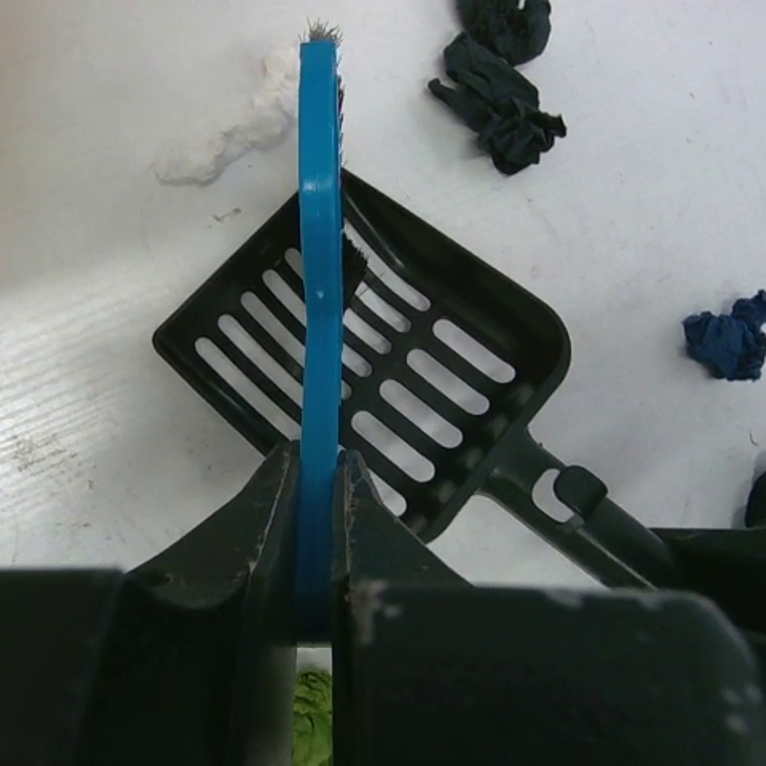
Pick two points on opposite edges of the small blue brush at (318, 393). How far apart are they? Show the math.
True span ≈ 12.5 cm
Opposite edges: (316, 642), (323, 36)
Apparent span = √((323 − 316)² + (642 − 36)²) = 606 px
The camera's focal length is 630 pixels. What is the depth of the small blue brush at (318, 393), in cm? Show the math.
Distance = focal length × true span ÷ apparent span = 630 × 12.5 ÷ 606 = 13.0 cm
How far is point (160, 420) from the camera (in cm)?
21.6
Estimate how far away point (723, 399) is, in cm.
29.8
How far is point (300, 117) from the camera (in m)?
0.13
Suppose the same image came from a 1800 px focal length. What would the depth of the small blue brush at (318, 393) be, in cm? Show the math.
Distance = focal length × true span ÷ apparent span = 1800 × 12.5 ÷ 606 = 37.1 cm
